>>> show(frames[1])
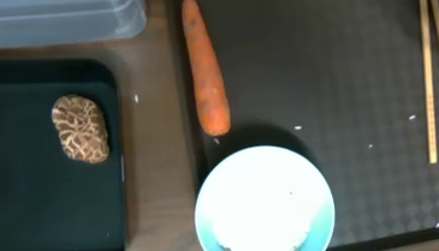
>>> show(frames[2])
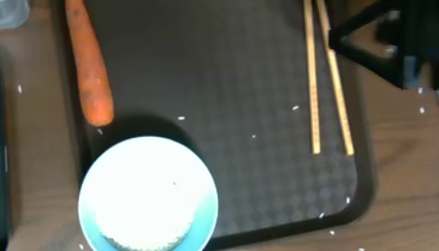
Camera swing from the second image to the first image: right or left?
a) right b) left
b) left
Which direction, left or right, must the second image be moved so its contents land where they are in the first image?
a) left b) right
b) right
